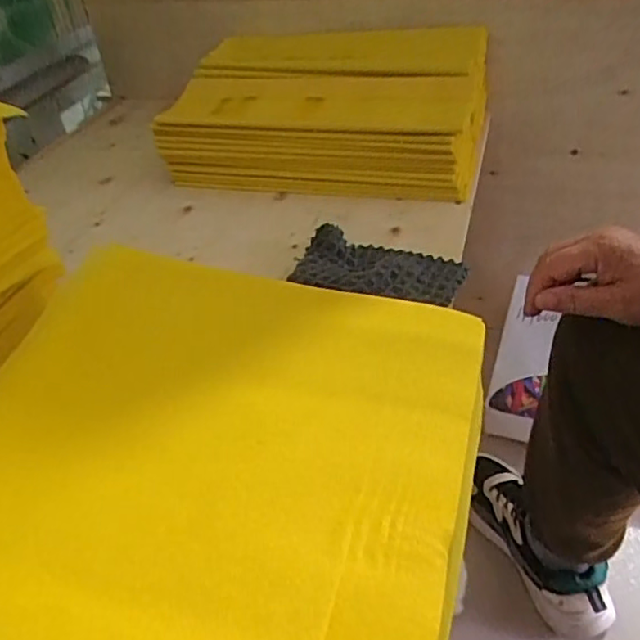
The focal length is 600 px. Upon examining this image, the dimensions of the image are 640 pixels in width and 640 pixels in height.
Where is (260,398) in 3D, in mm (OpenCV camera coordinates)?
(-37, 49, 374)

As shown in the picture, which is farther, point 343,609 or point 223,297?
point 223,297

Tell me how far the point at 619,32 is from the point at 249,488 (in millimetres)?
824

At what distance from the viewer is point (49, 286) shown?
0.538 m

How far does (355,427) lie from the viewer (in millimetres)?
357

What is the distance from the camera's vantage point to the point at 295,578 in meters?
0.286

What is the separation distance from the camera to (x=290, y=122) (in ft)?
2.314

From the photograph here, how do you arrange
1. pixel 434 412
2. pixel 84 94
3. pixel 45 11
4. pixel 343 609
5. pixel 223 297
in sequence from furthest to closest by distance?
pixel 84 94 → pixel 45 11 → pixel 223 297 → pixel 434 412 → pixel 343 609

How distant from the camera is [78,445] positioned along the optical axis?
0.368 meters

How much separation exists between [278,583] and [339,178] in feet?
1.712

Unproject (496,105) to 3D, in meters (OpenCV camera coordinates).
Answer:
(0.264, -0.322, 0.896)

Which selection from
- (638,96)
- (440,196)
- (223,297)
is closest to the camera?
(223,297)

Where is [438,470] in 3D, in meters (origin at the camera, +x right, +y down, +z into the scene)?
(0.066, 0.084, 0.332)

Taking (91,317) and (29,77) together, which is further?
(29,77)

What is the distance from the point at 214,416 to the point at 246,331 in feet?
0.236

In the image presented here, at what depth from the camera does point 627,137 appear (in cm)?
87.9

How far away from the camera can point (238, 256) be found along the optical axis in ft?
2.155

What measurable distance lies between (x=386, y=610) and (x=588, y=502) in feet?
1.244

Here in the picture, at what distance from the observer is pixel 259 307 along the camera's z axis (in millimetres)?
434

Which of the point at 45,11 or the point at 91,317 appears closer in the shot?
the point at 91,317

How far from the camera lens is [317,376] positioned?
386 mm

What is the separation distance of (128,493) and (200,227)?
1.359ft

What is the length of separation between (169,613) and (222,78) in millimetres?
737
